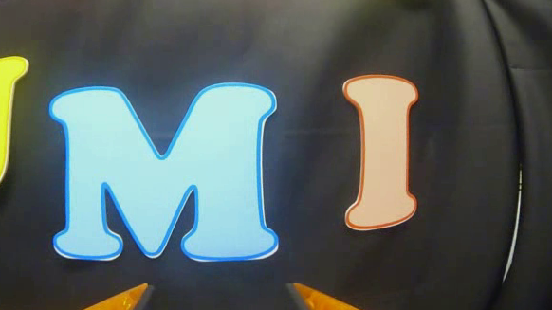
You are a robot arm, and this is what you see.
Does the camera see the spot at (398, 6) at a greater distance than the spot at (80, 296)?
a) Yes
b) No
a
Give the 3D distance separating the spot at (268, 151) and the spot at (360, 111).
a) 36.0 cm
b) 76.0 cm
c) 17.0 cm
d) 8.1 cm
c
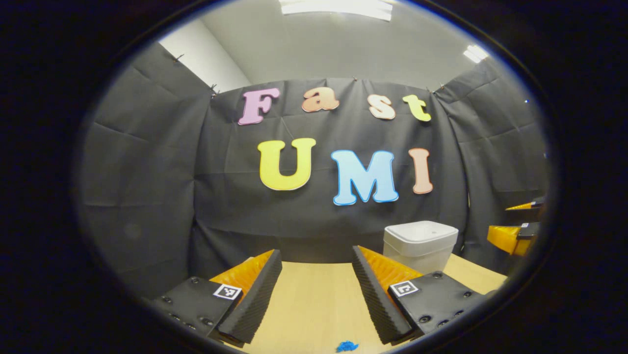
Does the camera see the spot at (329, 260) at a greater distance than the spot at (274, 293)?
a) No
b) Yes
b
Give the 3D distance separating the spot at (403, 229) and the spot at (232, 225).
a) 149.5 cm
b) 97.2 cm
b
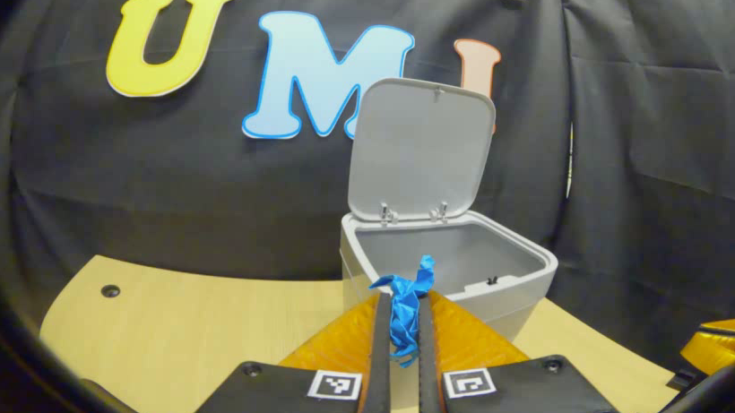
Does the camera see the spot at (434, 94) at a greater distance than the spot at (356, 377)?
a) No
b) Yes
b
Give the 3D distance separating the spot at (461, 107) and the spot at (434, 94).
a) 9.4 cm
b) 30.4 cm
c) 5.2 cm
d) 16.9 cm
c
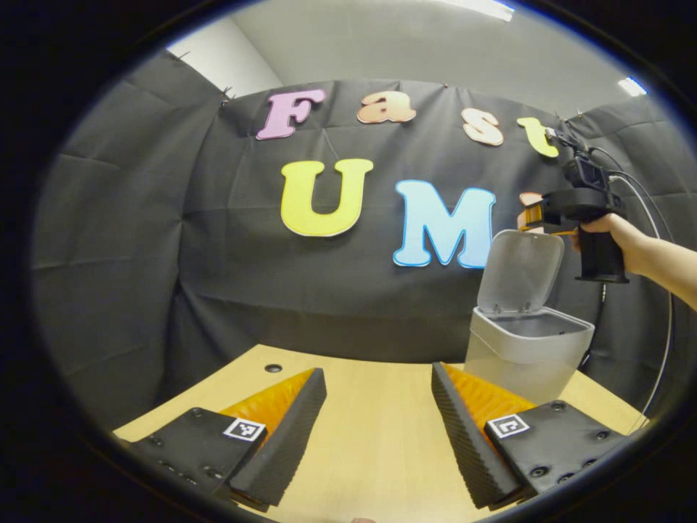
Does the camera see the spot at (552, 160) at a greater distance than the spot at (397, 428)?
a) No
b) Yes
b
Give the 3D distance separating the spot at (552, 160) and the spot at (231, 393).
a) 168.9 cm
b) 264.8 cm
a
